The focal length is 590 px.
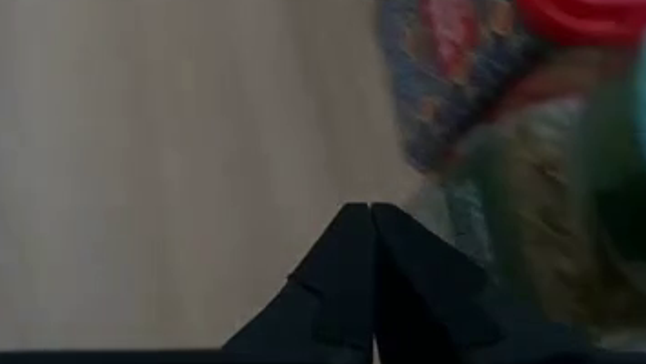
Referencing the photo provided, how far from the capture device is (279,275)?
0.31 m

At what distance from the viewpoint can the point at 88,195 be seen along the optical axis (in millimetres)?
305

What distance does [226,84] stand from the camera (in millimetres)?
344

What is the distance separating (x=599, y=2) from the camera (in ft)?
0.37

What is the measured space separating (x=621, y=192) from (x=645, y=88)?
0.053 ft

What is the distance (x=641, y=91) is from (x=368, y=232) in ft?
0.15

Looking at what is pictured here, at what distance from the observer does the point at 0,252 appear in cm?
28.7

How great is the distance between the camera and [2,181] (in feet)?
0.98

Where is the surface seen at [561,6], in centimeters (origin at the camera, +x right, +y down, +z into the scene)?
(4.7, -3.4, 11.3)

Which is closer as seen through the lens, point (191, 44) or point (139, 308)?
point (139, 308)

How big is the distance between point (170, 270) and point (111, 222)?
3.9 cm

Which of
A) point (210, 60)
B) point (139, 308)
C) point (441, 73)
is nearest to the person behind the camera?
point (441, 73)

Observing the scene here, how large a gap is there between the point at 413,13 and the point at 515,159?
2.57 inches

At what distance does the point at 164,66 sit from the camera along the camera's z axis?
34.0 centimetres

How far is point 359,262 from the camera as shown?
3.16 inches

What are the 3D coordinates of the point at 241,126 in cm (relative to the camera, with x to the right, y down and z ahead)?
(-4.7, -3.2, 33.7)

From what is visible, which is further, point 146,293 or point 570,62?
point 146,293

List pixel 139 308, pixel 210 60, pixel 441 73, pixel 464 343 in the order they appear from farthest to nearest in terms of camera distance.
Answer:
pixel 210 60, pixel 139 308, pixel 441 73, pixel 464 343

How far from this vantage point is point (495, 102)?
0.465 ft

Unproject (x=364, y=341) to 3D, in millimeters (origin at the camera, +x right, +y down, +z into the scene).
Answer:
(4, 16, 63)

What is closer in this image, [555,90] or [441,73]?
[555,90]

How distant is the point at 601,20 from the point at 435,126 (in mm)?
59

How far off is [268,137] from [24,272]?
142 mm
